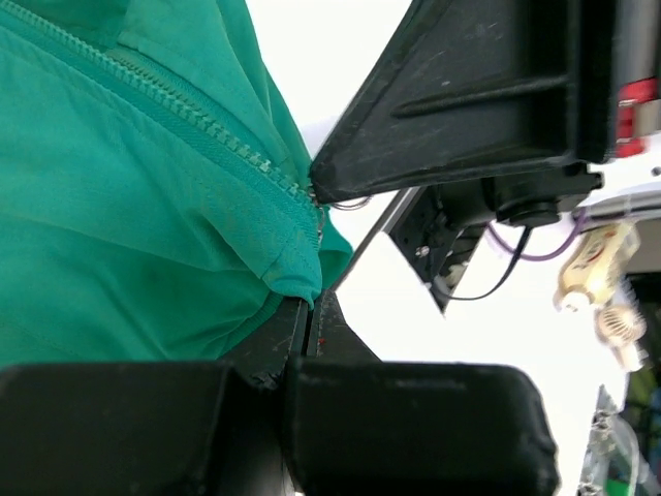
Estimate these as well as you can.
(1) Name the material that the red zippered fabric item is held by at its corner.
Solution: The zippered fabric is green, not red.
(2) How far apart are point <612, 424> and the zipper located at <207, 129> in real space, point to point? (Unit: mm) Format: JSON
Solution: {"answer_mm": 786}
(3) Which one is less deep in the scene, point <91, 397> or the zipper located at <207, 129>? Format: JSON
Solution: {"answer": "point <91, 397>"}
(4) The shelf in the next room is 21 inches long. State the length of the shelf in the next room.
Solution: The shelf in the next room is 21 inches long.
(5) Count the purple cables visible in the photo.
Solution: There is one purple cable visible.
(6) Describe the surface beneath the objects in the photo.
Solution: The objects are over a plain white surface, probably a tabletop.
